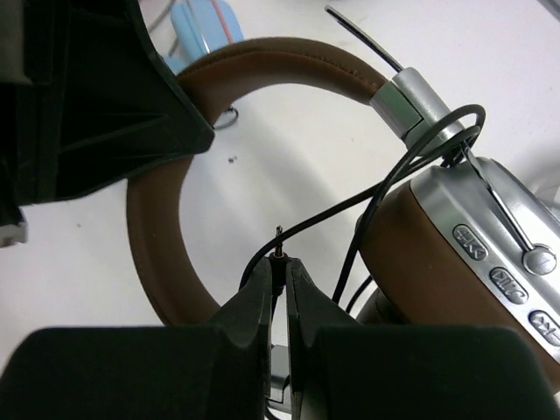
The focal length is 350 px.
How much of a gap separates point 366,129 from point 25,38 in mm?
319

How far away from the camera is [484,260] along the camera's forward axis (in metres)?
0.113

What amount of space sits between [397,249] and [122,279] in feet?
0.914

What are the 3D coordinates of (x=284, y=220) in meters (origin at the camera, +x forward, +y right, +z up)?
(0.333, -0.002, -0.006)

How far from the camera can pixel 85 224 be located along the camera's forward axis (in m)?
0.329

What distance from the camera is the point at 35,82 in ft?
0.255

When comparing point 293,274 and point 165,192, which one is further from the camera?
point 165,192

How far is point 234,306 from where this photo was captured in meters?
0.090

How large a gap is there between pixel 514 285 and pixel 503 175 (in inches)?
1.44

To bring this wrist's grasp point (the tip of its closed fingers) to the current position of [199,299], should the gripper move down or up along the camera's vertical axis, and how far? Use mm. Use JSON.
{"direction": "down", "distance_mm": 22}

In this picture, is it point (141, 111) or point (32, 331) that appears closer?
point (141, 111)

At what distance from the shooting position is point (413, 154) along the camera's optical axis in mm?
109

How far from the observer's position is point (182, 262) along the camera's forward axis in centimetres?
17.6

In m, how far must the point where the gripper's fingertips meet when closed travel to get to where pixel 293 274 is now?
0.028

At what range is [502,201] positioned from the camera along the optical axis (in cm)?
11.3

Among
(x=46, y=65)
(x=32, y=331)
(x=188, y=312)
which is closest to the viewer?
(x=46, y=65)

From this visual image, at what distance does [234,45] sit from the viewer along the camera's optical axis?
12.4 centimetres

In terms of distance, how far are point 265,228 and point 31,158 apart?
245 mm

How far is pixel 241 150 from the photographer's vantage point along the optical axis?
347 millimetres

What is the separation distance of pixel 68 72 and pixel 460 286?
0.458ft

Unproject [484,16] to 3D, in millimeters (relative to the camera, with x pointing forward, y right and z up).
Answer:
(383, 223, 223)

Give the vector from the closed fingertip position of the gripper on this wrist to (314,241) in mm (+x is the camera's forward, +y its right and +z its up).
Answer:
(181, 30, -4)

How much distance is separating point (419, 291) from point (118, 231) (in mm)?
293

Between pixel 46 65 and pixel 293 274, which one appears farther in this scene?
pixel 293 274

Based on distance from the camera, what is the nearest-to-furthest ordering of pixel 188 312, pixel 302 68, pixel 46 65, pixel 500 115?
pixel 46 65, pixel 302 68, pixel 188 312, pixel 500 115

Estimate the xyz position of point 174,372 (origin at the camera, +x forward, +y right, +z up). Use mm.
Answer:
(34, -11, -16)

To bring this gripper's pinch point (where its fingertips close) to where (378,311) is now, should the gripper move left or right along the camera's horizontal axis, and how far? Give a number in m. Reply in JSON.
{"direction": "right", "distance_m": 0.041}
